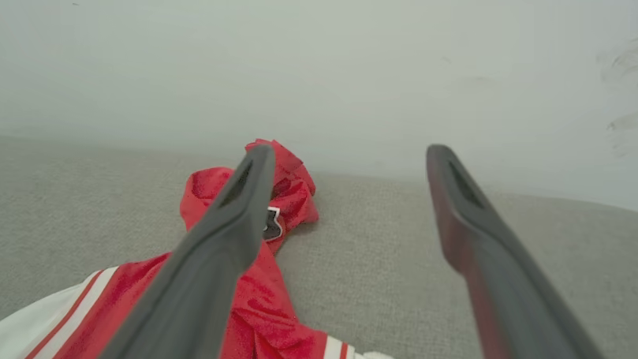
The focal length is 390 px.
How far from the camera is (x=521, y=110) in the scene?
542 mm

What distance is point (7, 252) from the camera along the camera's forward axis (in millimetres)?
359

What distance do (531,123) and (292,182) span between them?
0.405 meters

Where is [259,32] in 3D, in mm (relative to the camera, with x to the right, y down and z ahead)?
(-92, -226, 579)

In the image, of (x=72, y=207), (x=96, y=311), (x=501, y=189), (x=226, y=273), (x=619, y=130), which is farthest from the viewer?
(x=501, y=189)

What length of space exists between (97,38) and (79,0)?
6.4 cm

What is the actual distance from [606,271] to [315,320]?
25.3cm

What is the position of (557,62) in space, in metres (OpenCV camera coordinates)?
(0.333, -0.161, 0.494)

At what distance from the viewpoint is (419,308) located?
294mm

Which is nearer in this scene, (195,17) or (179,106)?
(195,17)

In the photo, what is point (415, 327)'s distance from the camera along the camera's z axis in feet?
0.922

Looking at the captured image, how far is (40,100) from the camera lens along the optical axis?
2.517ft

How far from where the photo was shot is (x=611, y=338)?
26.8 cm

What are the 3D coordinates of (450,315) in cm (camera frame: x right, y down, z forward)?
(9.8, 10.0, 28.9)

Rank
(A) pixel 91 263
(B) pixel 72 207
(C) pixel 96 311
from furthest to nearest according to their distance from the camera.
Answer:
1. (B) pixel 72 207
2. (A) pixel 91 263
3. (C) pixel 96 311

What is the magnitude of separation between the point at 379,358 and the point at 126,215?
0.282 metres

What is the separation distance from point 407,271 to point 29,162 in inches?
19.27

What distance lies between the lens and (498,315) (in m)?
0.069

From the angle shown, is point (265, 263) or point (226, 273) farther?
point (265, 263)

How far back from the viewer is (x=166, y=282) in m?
0.073

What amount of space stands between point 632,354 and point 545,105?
374 mm

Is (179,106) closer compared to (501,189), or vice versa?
(501,189)

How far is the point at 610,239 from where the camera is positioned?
0.355 meters
